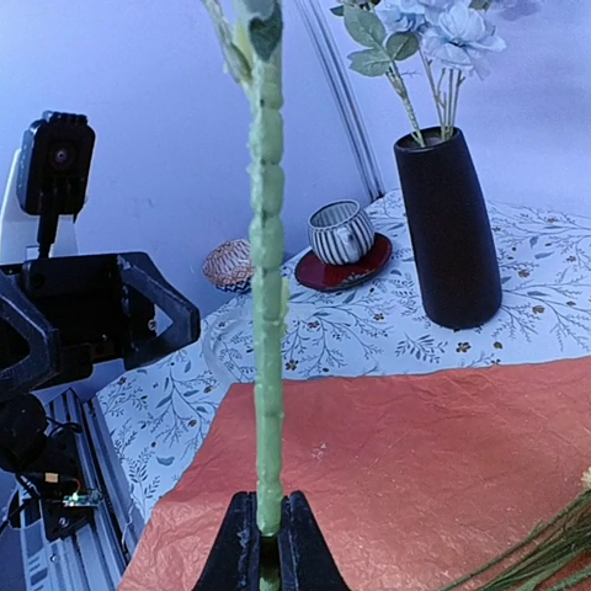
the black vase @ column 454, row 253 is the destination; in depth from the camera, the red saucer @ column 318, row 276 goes closer
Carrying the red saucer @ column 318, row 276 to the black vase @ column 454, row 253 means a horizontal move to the right in the frame.
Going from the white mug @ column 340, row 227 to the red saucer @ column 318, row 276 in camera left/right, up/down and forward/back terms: 27 millimeters left, 69 millimeters down and 46 millimeters forward.
